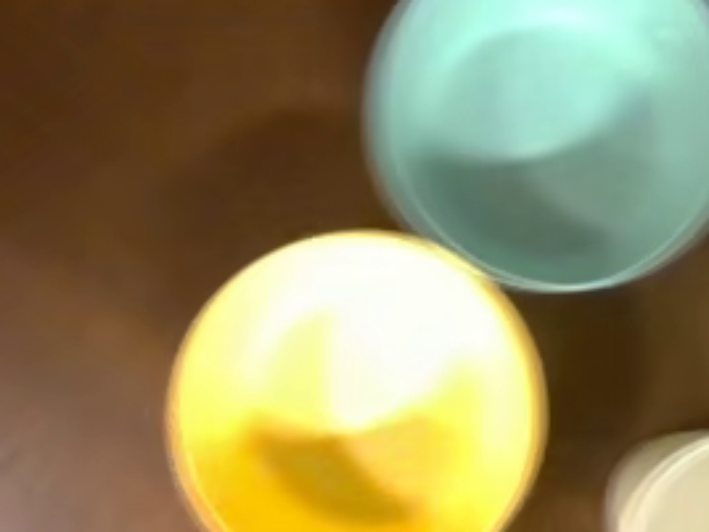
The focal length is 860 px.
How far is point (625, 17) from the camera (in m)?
0.302
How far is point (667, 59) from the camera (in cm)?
30.0
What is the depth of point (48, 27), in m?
0.322
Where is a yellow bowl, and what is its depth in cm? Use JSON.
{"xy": [355, 416], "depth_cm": 32.9}
